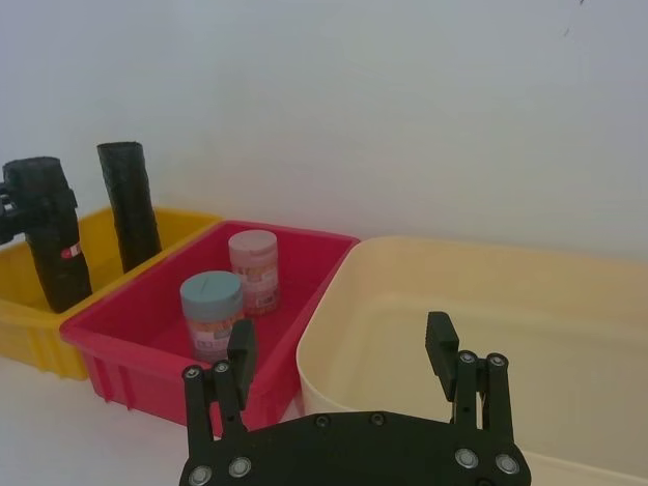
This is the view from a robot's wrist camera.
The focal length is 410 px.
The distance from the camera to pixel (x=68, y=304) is 0.389 meters.
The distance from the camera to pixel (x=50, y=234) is 0.357 meters.
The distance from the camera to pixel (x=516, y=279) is 0.413 meters.
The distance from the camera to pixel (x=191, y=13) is 0.471 meters.
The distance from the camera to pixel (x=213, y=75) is 0.496 meters.
